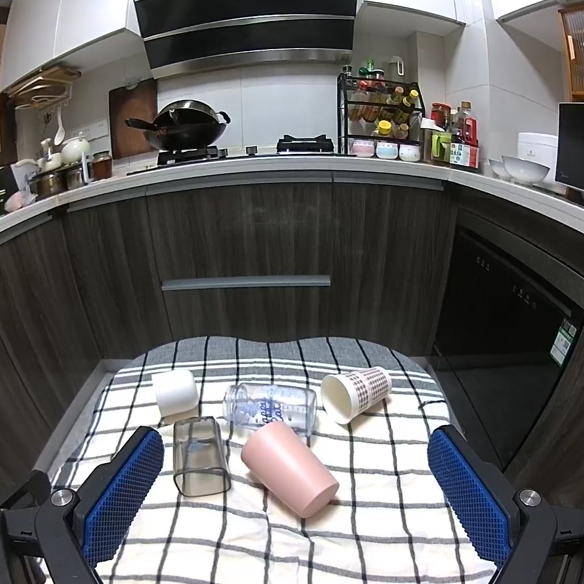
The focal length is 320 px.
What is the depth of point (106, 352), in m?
1.247
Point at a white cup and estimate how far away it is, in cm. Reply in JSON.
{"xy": [175, 389], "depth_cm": 45.4}
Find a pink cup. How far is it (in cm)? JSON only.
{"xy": [274, 452], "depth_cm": 35.0}
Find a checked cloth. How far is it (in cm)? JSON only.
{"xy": [384, 573], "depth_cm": 27.1}
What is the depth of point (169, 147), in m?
1.024
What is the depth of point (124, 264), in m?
1.030
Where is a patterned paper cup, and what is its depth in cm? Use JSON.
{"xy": [349, 393], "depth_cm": 43.1}
